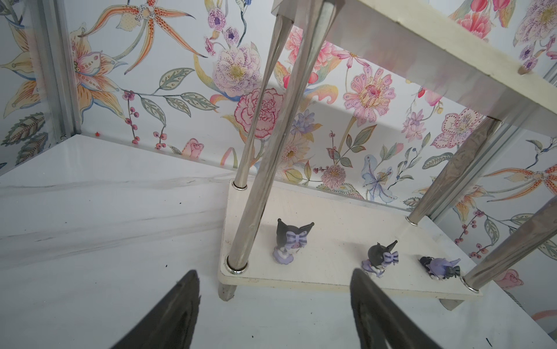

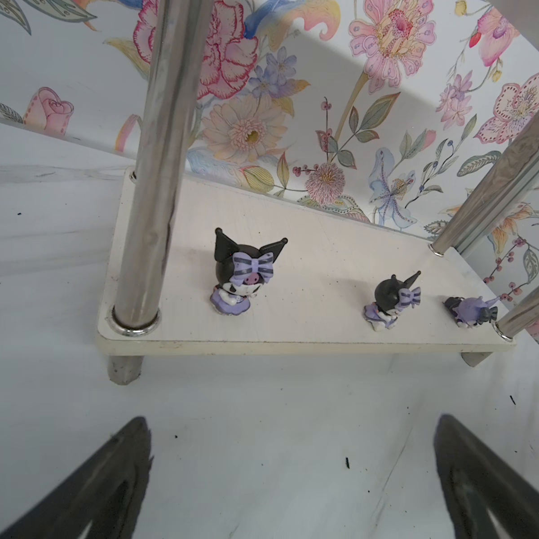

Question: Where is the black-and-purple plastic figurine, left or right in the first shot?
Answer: right

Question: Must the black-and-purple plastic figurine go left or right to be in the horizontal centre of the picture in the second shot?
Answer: left

